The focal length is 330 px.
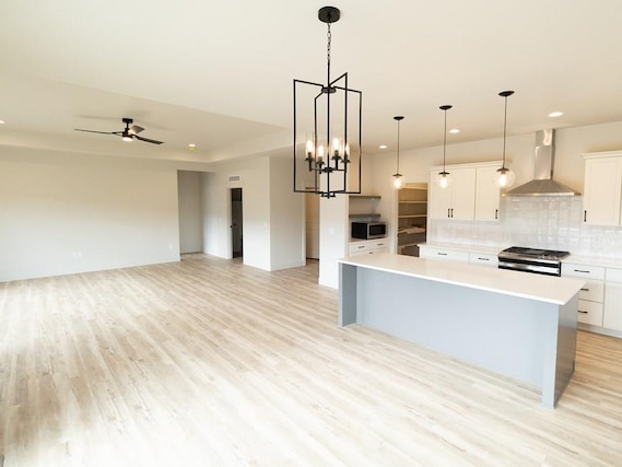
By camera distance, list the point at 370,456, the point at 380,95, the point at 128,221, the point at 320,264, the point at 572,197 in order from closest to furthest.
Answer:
the point at 370,456
the point at 380,95
the point at 572,197
the point at 320,264
the point at 128,221

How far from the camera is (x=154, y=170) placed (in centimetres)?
861

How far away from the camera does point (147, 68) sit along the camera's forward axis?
9.27ft

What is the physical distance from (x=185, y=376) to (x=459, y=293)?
2833mm

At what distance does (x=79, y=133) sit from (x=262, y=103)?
16.1ft

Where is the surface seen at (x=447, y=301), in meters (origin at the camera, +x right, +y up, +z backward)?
(1.47, -0.73, -3.42)

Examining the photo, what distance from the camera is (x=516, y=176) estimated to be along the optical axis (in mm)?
5058

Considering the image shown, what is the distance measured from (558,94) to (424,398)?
3247 millimetres

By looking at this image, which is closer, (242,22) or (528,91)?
(242,22)

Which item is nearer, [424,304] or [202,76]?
[202,76]

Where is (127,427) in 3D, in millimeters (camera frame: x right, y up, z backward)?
(-1334, -1413, -2444)

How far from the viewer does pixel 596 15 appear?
6.18 feet

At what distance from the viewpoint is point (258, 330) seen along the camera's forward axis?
420cm

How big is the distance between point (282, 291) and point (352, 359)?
111 inches

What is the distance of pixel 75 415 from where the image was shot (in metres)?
2.60

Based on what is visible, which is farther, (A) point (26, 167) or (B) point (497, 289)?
(A) point (26, 167)

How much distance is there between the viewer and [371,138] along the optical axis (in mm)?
5501

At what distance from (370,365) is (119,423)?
2153mm

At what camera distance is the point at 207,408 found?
2.64m

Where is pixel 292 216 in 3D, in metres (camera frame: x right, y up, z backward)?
(-0.44, 0.43, -8.05)

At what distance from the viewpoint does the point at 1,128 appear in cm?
614

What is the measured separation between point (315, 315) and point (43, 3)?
4.09 meters

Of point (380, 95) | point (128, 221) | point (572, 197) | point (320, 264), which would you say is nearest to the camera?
point (380, 95)
